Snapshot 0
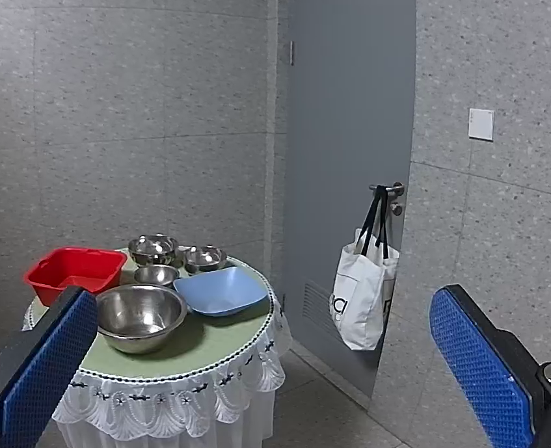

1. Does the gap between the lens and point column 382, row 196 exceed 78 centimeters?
Yes.
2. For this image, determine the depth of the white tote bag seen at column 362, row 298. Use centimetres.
149.7
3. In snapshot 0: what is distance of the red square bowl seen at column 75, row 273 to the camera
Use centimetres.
99.1
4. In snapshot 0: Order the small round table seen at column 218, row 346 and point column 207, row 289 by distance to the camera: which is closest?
small round table seen at column 218, row 346
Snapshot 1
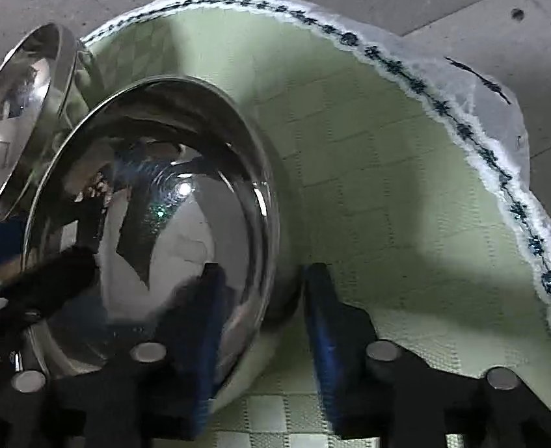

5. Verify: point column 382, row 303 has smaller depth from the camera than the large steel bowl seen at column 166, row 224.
Yes.
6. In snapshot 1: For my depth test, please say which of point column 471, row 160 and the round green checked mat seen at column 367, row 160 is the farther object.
round green checked mat seen at column 367, row 160
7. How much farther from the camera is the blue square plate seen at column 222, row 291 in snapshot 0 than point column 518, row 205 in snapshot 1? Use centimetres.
83.5
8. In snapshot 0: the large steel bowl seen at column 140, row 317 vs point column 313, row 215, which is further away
point column 313, row 215
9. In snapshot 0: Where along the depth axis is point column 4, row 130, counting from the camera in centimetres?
134.6
